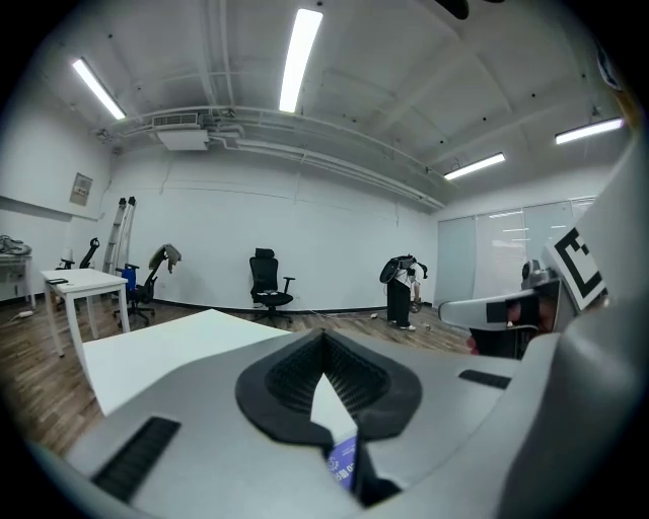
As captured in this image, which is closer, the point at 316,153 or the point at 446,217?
the point at 316,153

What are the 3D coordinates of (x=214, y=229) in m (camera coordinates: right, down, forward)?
(-1.787, -0.445, 2.204)

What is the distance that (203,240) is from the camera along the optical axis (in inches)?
84.22

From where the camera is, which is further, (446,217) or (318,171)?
(446,217)

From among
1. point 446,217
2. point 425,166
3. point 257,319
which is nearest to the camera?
point 257,319

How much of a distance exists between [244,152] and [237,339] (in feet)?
10.26

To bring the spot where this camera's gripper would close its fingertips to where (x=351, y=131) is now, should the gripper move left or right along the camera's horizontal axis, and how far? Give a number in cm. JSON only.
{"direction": "right", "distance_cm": 41.6}

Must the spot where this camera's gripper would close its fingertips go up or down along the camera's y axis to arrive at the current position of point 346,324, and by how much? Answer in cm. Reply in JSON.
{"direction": "down", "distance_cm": 110.7}

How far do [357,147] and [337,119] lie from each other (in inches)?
27.01

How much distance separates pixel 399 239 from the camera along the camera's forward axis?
3.45m

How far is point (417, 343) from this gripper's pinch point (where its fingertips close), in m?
2.50

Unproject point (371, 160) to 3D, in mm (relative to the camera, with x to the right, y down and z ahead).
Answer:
(1094, -2155, 3025)

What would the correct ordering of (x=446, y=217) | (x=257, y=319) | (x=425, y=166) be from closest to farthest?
(x=257, y=319) → (x=425, y=166) → (x=446, y=217)

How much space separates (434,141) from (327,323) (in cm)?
441.4

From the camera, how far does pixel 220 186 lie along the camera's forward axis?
2219 mm

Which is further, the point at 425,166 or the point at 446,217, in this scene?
the point at 446,217

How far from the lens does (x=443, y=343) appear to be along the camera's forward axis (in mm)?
1756

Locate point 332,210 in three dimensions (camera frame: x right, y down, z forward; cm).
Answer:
(18.0, -90.2, 290.9)

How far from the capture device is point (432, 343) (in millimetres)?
1792

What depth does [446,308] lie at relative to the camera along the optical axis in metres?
0.14

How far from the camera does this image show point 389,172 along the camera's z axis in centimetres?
321.7

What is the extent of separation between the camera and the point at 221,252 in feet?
7.38

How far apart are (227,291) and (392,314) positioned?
286.2cm

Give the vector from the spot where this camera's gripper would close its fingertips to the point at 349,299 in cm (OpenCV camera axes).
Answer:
(53.3, 82.9, 292.7)

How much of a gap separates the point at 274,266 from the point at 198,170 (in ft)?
7.31

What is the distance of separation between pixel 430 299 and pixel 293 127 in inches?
206.27

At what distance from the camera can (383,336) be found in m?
2.08
